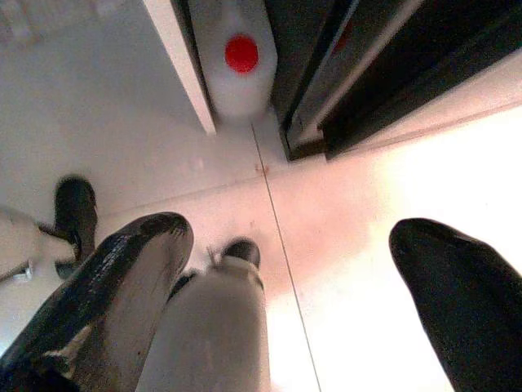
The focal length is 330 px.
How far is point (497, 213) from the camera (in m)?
0.64
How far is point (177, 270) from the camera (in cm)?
10.0
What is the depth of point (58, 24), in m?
0.61
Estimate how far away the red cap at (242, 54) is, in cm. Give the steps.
Physical size ~ 4.1 cm
Edges: (224, 54), (258, 54)
Size in pixels = 258 - 224 = 34 px
Depth = focal length * physical size / size in pixels = 330 * 4.1 / 34 = 39.8 cm
